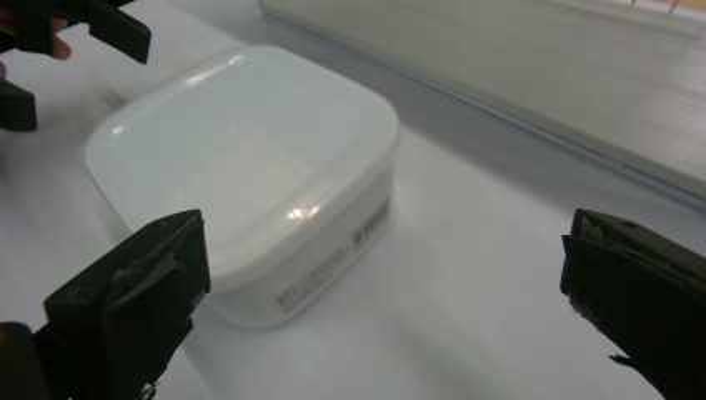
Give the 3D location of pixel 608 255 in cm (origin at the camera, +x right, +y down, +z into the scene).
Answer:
(5.3, 1.2, 7.5)

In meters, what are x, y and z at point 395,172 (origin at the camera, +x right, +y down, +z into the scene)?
(0.026, -0.016, 0.218)

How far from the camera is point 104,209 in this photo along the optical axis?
0.743 feet

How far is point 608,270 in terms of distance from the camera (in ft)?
0.247

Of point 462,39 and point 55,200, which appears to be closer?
point 55,200

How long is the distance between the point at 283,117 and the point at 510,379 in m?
0.148

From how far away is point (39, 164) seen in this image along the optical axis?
259 millimetres

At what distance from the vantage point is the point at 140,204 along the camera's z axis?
14.3cm

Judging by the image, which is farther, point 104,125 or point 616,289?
point 104,125

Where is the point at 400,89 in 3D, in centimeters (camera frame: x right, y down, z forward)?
(3.6, -8.2, 26.8)

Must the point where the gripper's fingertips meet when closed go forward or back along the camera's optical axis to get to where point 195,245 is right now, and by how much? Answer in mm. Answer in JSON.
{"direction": "back", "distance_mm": 32}

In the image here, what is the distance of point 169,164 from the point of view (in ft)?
0.514

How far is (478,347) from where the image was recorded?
15.3cm

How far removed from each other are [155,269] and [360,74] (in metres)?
0.249

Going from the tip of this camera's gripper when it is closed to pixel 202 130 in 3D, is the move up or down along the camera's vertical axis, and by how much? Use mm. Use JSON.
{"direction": "up", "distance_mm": 38}

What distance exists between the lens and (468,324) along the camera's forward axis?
16.0cm

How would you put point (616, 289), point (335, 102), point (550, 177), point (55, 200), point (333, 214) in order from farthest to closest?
point (55, 200), point (550, 177), point (335, 102), point (333, 214), point (616, 289)

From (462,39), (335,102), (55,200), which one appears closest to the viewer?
(335,102)

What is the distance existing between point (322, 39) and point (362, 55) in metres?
0.049

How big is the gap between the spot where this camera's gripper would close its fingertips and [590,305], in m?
0.057

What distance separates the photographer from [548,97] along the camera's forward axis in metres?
0.222

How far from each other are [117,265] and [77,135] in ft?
0.907

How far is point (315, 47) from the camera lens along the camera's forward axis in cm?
31.8

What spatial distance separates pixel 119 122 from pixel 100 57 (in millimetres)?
240

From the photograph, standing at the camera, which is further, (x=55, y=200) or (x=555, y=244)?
(x=55, y=200)

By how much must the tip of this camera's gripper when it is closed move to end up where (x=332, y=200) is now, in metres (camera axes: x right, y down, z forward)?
(-0.016, -0.006, 0.023)

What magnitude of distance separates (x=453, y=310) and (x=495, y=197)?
7.0cm
